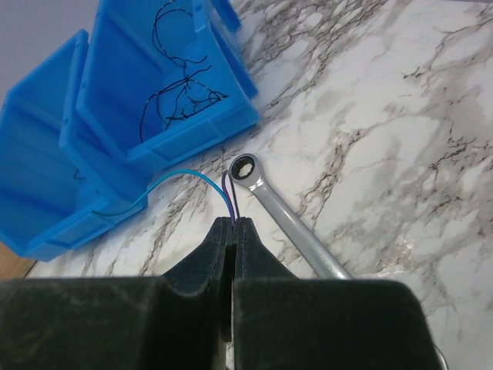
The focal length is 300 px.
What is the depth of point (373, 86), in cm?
27.5
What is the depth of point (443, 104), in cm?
23.8
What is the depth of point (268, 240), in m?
0.260
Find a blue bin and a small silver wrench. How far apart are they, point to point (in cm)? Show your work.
Blue bin: pixel (134, 61), depth ≈ 39.6 cm
Small silver wrench: pixel (326, 265), depth ≈ 22.4 cm
Offset in the image plane ≈ 30.6 cm
Depth offset = 39.6 − 22.4 = 17.2 cm
Straight-line distance = √(offset in the image plane² + depth offset²) = √(30.6² + 17.2²) = 35.1 cm
